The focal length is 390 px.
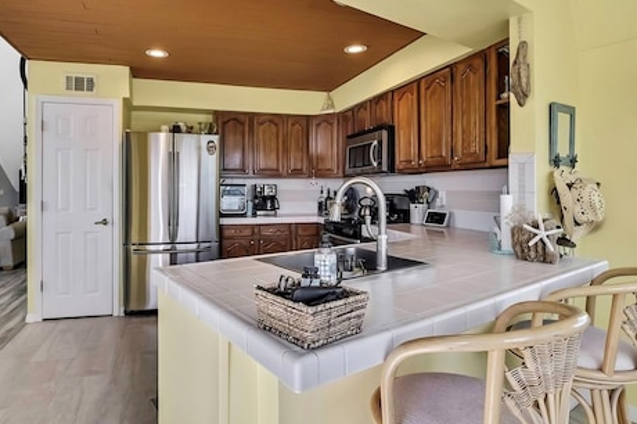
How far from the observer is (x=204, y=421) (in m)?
1.29

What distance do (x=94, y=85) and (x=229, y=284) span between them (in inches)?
123

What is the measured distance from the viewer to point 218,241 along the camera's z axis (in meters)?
3.96

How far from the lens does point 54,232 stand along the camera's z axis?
3.41 metres

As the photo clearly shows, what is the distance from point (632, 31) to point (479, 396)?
2.24 m

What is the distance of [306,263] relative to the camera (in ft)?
6.03

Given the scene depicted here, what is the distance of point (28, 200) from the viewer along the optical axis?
328cm

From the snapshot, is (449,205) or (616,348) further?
(449,205)

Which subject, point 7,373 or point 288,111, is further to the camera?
point 288,111

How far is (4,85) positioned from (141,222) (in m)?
6.04

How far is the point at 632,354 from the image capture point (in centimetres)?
147

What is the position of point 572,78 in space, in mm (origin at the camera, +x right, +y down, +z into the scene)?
(1447, -783, 2381)

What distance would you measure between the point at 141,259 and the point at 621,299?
3.52 metres

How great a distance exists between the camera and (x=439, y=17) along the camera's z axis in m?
2.01

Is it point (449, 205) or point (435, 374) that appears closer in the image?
point (435, 374)

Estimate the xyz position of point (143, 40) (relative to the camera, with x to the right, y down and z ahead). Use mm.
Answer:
(-1378, -1343, 2794)

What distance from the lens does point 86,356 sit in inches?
110

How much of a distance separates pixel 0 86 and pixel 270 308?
8.92 meters

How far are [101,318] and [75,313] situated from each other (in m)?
0.25

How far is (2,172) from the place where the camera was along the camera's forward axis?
838 centimetres

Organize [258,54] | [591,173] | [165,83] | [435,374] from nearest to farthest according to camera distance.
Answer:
[435,374] → [591,173] → [258,54] → [165,83]

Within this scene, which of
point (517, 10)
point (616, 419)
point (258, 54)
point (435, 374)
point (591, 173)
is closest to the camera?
point (435, 374)

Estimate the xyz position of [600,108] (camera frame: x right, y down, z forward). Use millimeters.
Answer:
(1609, -609, 2421)
